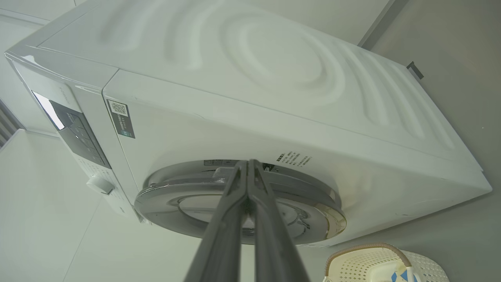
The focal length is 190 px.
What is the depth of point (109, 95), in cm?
21.0
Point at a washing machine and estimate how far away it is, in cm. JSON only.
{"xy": [181, 87], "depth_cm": 23.5}
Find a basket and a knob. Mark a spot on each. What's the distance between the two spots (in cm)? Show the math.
Basket: at (374, 263), depth ≈ 51.5 cm
Knob: at (98, 184), depth ≈ 40.6 cm
Gap in the image plane ≈ 70.3 cm
Depth gap = 51.5 − 40.6 = 10.9 cm
Distance = √(gap in the image plane² + depth gap²) = √(70.3² + 10.9²) = 71.1 cm
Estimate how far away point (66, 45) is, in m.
0.222
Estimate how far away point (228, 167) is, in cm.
28.7
